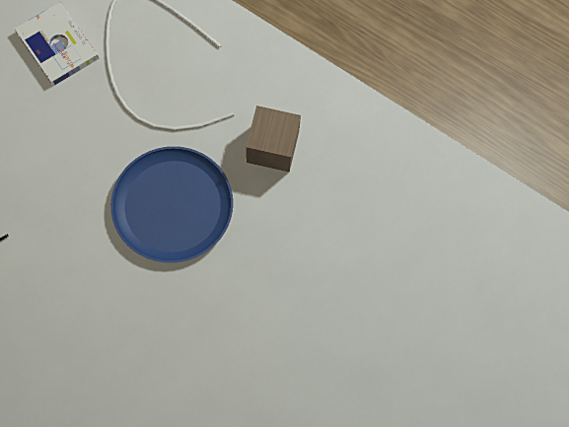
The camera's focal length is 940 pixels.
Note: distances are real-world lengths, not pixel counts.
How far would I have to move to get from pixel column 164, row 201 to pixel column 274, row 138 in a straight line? about 5.6 inches
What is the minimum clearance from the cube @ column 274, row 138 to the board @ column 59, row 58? about 7.8 inches
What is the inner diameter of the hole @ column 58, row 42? about 0.8 inches
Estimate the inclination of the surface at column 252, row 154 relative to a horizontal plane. about 90 deg
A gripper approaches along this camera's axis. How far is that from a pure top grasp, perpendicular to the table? about 17 deg
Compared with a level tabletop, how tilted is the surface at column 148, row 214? about 0 deg
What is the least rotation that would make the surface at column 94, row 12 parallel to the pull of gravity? about 90 deg
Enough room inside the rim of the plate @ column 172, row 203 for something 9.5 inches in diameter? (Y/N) N
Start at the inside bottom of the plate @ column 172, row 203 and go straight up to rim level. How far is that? about 0.3 inches
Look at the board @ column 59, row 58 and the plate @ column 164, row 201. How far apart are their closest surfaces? about 5.1 inches
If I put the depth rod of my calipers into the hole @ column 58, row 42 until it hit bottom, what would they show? about 0.3 inches
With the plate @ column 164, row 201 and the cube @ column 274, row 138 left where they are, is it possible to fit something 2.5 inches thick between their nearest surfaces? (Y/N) N
